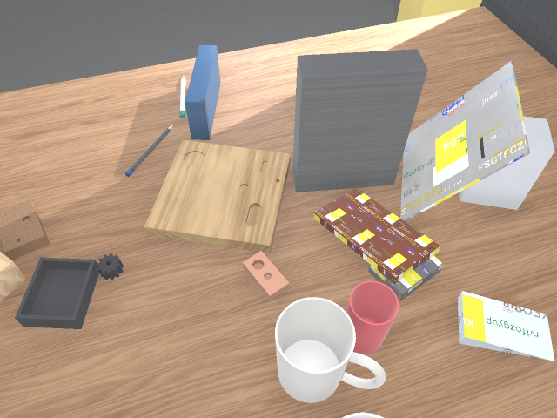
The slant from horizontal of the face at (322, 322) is 88 degrees.
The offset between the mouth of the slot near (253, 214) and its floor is 0.7 cm.
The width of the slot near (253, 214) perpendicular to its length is 1.6 cm.
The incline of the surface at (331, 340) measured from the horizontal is 88 degrees.
